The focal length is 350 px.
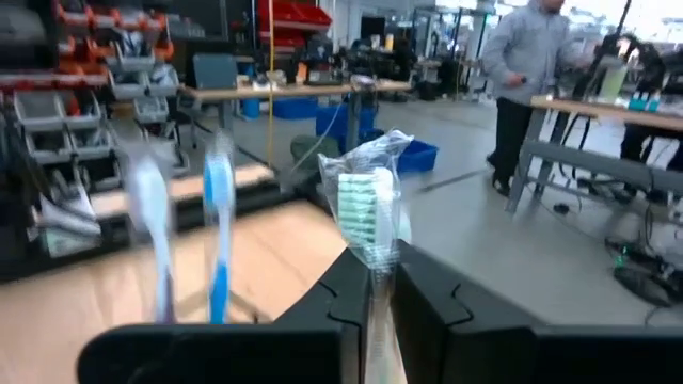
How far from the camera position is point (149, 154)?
169 mm

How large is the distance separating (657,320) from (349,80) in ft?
7.621

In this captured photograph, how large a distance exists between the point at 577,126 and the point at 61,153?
3455mm

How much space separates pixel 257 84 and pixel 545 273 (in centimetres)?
201.3

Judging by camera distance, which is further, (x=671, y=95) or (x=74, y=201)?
(x=671, y=95)

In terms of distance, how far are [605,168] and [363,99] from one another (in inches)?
72.76

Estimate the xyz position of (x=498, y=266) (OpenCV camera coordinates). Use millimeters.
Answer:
(876, 409, 1924)

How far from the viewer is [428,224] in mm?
2301

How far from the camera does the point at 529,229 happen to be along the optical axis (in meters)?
2.318

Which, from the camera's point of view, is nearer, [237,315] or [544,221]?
[237,315]

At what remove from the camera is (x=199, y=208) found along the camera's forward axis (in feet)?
1.591

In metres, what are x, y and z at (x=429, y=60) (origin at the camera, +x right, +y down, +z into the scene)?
(1.382, -2.130, 5.475)

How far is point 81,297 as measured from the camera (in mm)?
341

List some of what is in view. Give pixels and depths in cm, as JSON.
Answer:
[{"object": "wrapped green toothbrush", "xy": [368, 214], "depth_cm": 9.7}]

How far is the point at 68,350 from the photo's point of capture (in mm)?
284

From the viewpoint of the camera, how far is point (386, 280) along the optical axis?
0.088 metres

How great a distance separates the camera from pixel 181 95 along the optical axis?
1911mm

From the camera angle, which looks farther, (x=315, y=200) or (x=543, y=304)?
(x=543, y=304)
